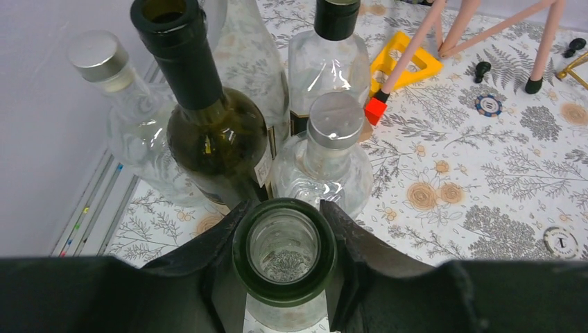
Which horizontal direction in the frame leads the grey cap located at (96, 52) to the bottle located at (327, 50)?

right

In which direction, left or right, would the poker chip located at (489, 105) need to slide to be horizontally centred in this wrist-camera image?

left

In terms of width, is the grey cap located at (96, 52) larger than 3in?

no

